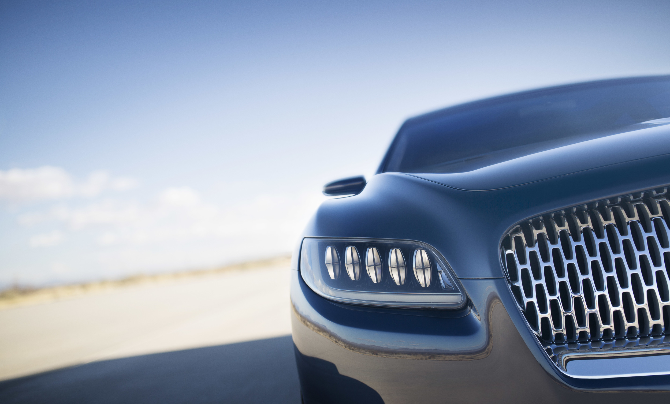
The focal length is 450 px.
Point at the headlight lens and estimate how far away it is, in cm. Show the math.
Position in the image: (379, 273)
Endpoints: (300, 261), (457, 285)
Span in the image = √((457 − 300)² + (285 − 261)²) = 159 px
True span ≈ 43.0 cm
Distance = focal length × true span ÷ span in the image = 450 × 43.0 ÷ 159 = 121.7 cm
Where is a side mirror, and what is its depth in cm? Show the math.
Position in the image: (345, 186)
Endpoints: (323, 191), (365, 182)
Span in the image = √((365 − 323)² + (191 − 182)²) = 43 px
True span ≈ 20.9 cm
Distance = focal length × true span ÷ span in the image = 450 × 20.9 ÷ 43 = 218.7 cm
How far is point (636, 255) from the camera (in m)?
1.131
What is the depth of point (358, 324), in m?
1.127
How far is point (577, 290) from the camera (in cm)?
113.3
